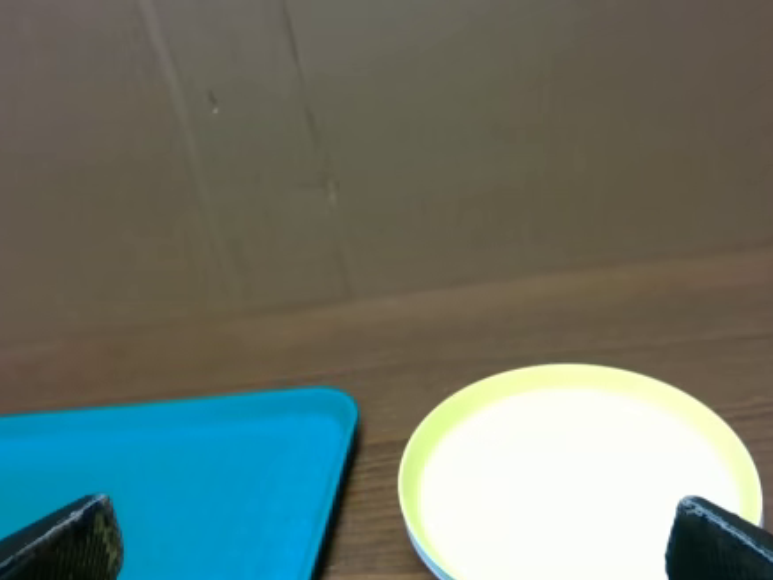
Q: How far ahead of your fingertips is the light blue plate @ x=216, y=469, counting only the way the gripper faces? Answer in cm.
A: 26.2
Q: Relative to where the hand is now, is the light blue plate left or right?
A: left
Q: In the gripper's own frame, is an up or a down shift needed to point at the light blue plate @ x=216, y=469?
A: down
